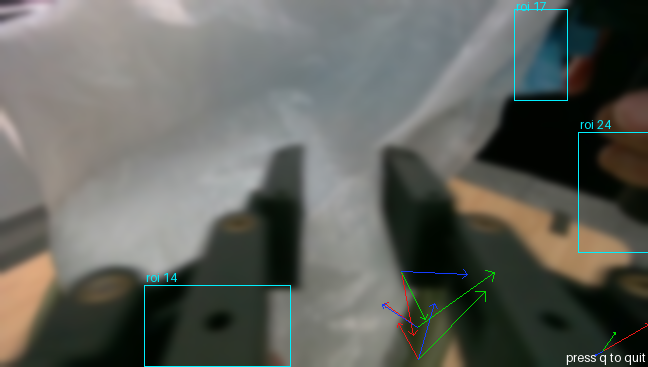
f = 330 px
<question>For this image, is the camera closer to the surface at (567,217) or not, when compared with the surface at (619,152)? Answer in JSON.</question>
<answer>{"result": false}</answer>
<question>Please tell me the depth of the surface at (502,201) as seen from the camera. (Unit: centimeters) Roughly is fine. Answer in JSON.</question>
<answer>{"result_cm": 49}</answer>
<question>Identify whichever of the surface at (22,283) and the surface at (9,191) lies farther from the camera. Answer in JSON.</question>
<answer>{"result": "surface at (9,191)"}</answer>
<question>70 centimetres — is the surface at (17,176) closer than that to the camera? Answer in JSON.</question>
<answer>{"result": false}</answer>
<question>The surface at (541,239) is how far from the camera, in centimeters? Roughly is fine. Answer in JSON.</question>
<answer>{"result_cm": 43}</answer>
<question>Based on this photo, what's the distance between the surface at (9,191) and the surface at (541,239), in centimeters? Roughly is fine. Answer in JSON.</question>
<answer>{"result_cm": 194}</answer>
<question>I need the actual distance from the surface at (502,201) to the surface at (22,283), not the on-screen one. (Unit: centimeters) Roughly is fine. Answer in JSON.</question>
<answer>{"result_cm": 67}</answer>
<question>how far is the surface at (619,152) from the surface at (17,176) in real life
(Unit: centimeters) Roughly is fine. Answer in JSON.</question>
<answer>{"result_cm": 196}</answer>
